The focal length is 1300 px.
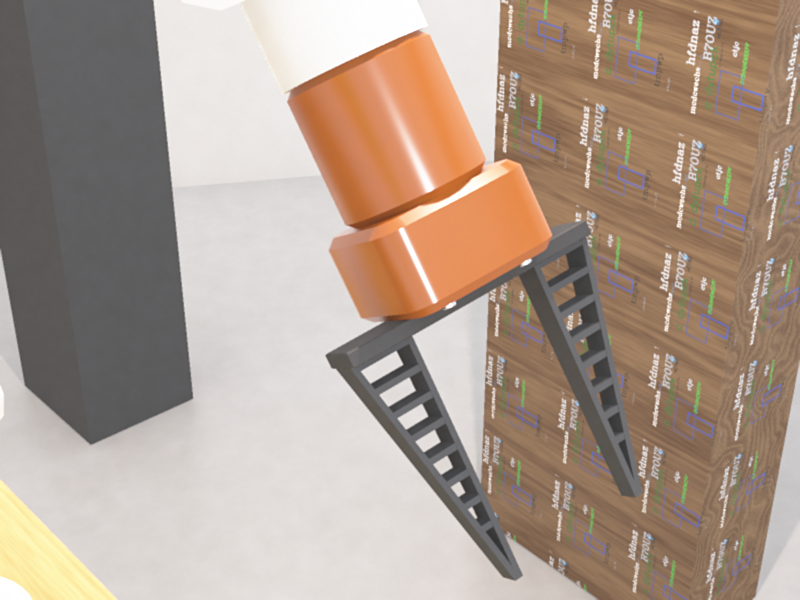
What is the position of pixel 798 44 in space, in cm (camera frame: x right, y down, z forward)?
(46.3, -29.7, 150.5)

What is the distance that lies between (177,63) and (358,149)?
287.0 cm

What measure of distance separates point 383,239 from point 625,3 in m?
1.26

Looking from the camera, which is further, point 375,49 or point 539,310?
point 539,310

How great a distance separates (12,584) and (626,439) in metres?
0.50

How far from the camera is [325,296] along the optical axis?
9.481ft

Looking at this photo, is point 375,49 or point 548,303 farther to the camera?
point 548,303

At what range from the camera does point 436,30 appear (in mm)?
3294

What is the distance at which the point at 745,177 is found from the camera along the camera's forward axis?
1.56 meters

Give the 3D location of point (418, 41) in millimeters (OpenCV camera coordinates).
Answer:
(6, -88, 441)

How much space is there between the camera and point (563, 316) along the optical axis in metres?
0.48

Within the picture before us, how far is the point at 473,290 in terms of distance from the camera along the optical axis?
1.461 ft

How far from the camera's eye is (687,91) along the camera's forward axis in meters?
1.58

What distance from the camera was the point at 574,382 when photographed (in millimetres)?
491

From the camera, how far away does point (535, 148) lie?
1820mm

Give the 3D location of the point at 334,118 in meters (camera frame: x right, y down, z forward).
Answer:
(-0.022, -0.061, 0.437)

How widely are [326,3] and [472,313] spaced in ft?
7.90

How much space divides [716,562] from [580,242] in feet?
5.05

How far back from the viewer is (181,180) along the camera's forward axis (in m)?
3.37

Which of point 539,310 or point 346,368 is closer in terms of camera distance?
point 346,368

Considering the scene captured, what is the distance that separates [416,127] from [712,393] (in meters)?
1.36
